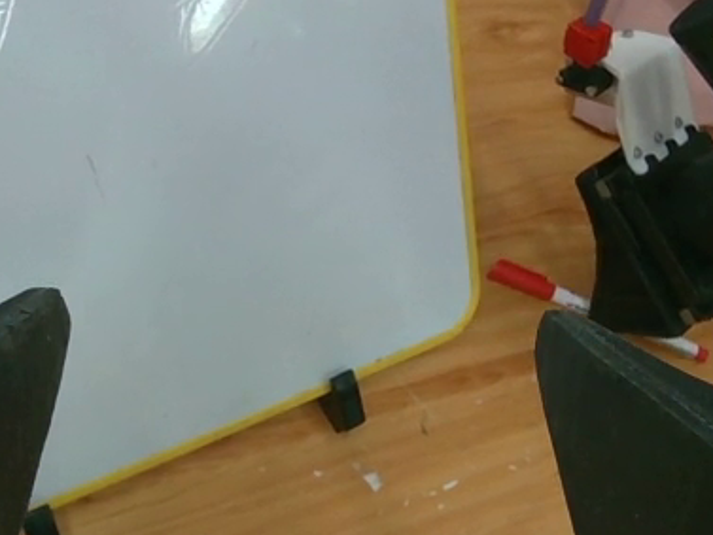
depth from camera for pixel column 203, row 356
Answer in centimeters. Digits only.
37.8
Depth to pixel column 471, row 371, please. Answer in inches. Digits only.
19.0
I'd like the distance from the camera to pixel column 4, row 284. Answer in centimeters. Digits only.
32.1
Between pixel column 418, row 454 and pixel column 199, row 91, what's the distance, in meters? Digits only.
0.225
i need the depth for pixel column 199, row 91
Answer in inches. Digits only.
13.4
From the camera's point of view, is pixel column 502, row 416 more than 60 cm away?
No
